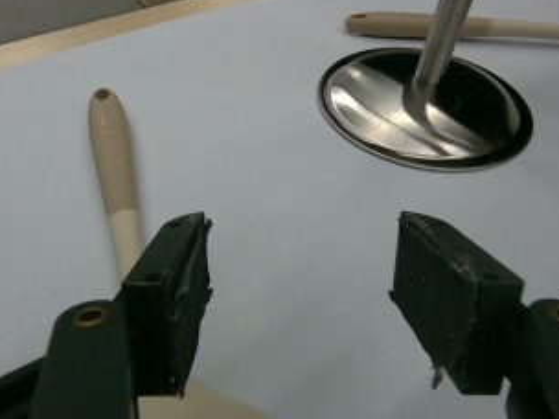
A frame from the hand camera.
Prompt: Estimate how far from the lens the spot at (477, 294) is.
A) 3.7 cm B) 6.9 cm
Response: B

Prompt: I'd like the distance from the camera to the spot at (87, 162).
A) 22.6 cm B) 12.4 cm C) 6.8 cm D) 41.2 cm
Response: A

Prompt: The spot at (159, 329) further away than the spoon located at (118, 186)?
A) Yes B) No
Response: B

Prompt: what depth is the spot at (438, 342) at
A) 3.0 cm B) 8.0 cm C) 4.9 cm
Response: B

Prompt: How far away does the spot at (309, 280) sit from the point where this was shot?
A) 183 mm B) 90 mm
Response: A

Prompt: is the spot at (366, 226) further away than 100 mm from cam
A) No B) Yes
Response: B

